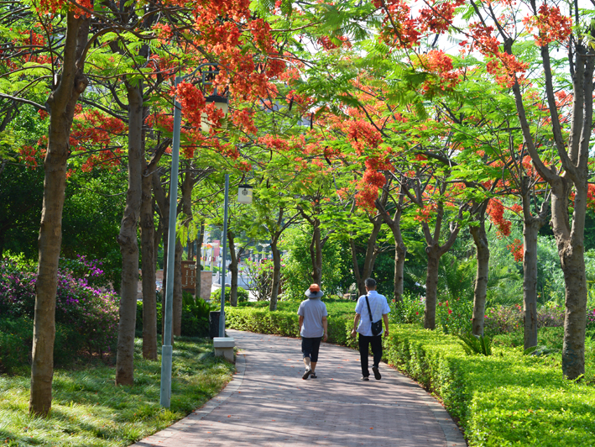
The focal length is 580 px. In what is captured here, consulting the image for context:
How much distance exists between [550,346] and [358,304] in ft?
14.6

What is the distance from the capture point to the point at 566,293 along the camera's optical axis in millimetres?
7305

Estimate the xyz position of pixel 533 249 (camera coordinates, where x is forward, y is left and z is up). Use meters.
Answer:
(9.81, -4.01, -0.45)

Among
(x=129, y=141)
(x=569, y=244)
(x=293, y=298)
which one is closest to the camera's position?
(x=569, y=244)

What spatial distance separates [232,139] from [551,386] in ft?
26.4

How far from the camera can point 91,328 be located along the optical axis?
11470 mm

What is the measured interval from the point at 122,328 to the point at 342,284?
90.7 ft

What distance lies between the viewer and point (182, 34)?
8.02 meters

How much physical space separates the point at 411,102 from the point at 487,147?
4.22 m

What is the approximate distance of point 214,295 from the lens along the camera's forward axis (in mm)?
36793

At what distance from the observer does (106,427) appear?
21.0 ft

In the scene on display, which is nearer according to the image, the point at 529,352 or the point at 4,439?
the point at 4,439

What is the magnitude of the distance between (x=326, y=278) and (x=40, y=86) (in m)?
24.0

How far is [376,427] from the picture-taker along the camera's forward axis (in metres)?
7.39

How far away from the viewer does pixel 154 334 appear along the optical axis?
39.1 feet

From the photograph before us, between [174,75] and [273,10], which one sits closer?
[273,10]

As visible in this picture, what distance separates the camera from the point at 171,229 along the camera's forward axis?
28.8 ft

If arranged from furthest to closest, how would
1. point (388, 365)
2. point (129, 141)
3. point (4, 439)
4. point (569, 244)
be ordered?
point (388, 365), point (129, 141), point (569, 244), point (4, 439)

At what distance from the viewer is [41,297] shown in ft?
21.3

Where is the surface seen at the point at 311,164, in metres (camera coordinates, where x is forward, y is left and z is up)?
(15.01, -0.37, 1.54)

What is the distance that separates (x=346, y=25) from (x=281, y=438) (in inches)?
183

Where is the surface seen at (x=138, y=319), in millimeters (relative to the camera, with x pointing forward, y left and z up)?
(17261, 4743, -2873)

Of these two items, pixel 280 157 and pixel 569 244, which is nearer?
pixel 569 244
